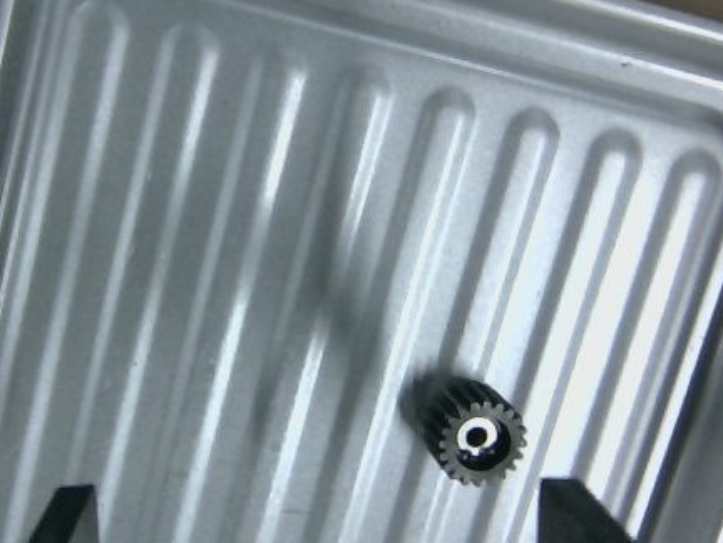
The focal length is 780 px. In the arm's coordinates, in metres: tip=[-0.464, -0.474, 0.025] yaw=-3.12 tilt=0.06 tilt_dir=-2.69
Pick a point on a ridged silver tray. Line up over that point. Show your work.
Ridged silver tray: at (136, 243)
Where the gripper would land: (299, 456)
Offset right in the image ≈ -0.037 m
Offset up in the image ≈ 0.053 m
Image right, in the arm's axes = (cos(yaw), sin(yaw)) = (cos(-3.12), sin(-3.12)) = (-1.000, -0.022)
Image up, in the arm's axes = (-sin(yaw), cos(yaw)) = (0.022, -1.000)
Move = offset right × image right + offset up × image up = -0.037 × (-1.000, -0.022) + 0.053 × (0.022, -1.000) = (0.038, -0.052) m
New position = tip + move = (-0.464, -0.474) + (0.038, -0.052) = (-0.426, -0.526) m
Length of the move = √(0.038² + (-0.052)²) = 0.064 m
Already lined up (within 0.02 m)? 0.064 ≥ 0.02, so no
